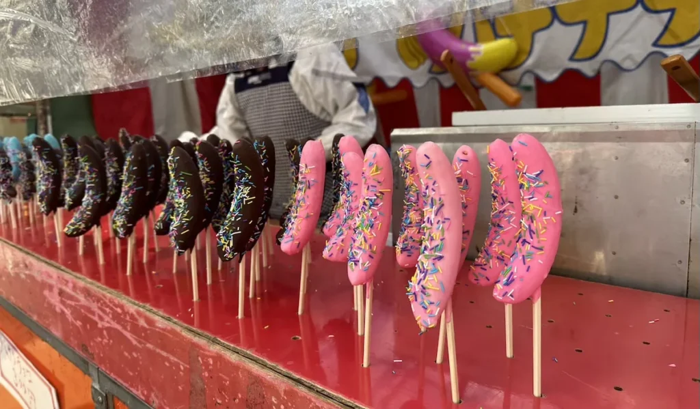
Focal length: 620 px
Prompt: Can you tell how far the pink candy-coated banana seen at column 437, row 237 is from the camera? (in inches)
Response: around 24.7 in

Prompt: Say how far the pink candy-coated banana seen at column 437, row 237 is from the wooden dowel seen at column 536, row 345. (in inches)
Response: around 6.2 in

Prompt: Estimate how far the point at column 548, row 238 lies from the chocolate-covered banana on stick seen at column 186, row 208 in the physical scene. (in inches)
Response: around 19.7 in

Prompt: I need to know which is nearer the camera, the wooden dowel seen at column 536, row 345 or the chocolate-covered banana on stick seen at column 186, row 208.
Response: the wooden dowel

Prompt: Work out how far the point at column 308, row 182 is from the point at column 82, row 51. (in inches)
Response: around 15.8 in

Prompt: Depth reading at the point at column 57, row 29? (in inches)
Response: around 36.1 in

Prompt: Which is the far one, the point at column 548, row 238 or the point at column 308, row 182?
Response: the point at column 308, row 182

Prompt: distance camera the point at column 82, row 51
(in inches)
Response: around 35.8 in

